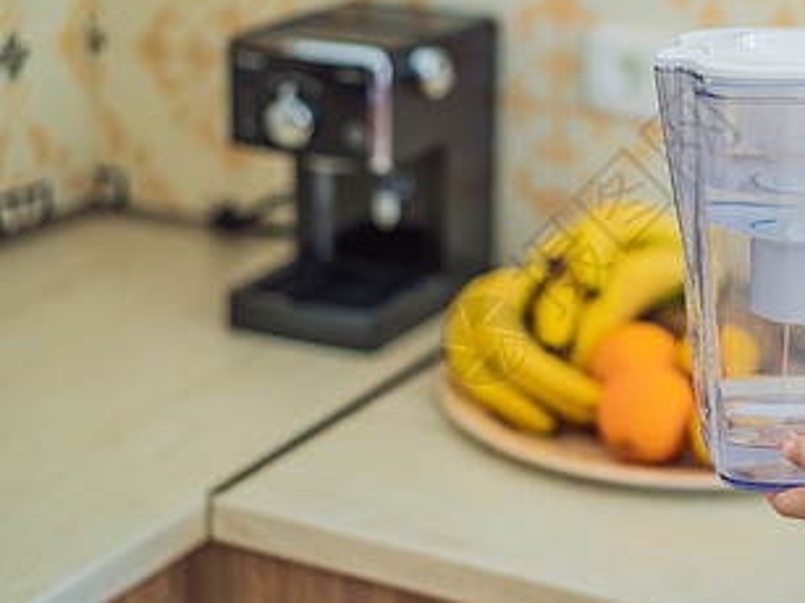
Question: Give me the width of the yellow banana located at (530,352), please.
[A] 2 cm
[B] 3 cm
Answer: [B]

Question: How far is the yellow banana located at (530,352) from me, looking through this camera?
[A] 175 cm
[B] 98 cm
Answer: [A]

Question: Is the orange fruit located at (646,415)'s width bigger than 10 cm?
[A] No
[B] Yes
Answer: [A]

